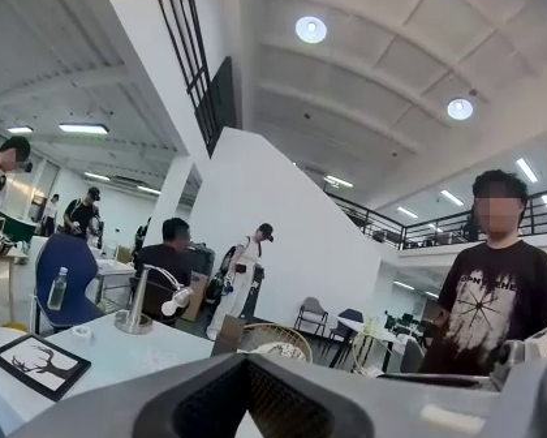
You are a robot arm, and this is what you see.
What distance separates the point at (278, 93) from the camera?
16 feet
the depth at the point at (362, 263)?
12 feet
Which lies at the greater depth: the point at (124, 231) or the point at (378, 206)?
The point at (378, 206)
